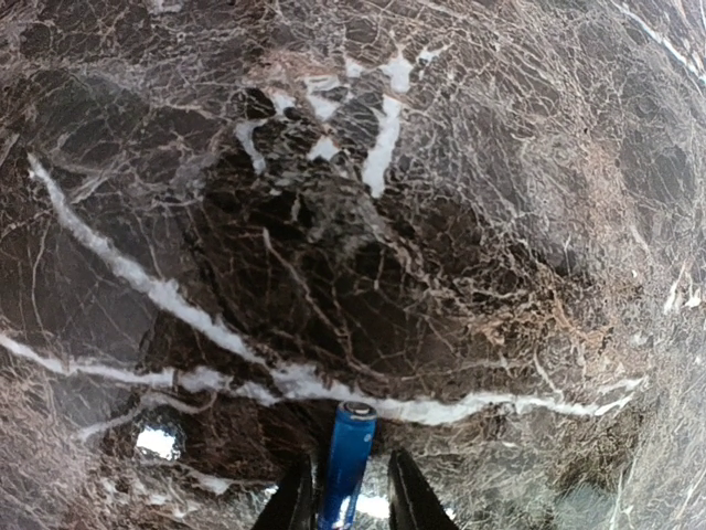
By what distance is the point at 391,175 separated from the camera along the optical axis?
3.60 inches

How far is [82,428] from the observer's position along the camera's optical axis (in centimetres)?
8.0

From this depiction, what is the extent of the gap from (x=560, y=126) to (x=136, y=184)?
0.123 m

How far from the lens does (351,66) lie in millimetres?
86

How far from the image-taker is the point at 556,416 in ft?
0.373

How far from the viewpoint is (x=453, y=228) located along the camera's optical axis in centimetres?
9.6

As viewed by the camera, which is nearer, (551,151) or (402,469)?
(402,469)

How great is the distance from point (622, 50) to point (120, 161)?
0.180 meters

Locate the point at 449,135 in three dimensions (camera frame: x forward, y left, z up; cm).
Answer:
(9.4, -2.8, 3.5)

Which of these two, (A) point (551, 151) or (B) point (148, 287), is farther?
(A) point (551, 151)

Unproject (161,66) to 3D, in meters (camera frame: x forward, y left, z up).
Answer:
(0.076, 0.044, 0.049)

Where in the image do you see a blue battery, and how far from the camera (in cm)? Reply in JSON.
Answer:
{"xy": [346, 457], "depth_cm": 8.8}

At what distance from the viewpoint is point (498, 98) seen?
0.096 metres

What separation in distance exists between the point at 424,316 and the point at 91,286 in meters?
0.085

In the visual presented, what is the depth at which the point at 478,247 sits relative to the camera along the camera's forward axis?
0.099 metres

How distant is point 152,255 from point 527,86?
0.378 feet

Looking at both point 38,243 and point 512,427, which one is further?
point 512,427

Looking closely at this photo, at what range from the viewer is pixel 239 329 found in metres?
0.087
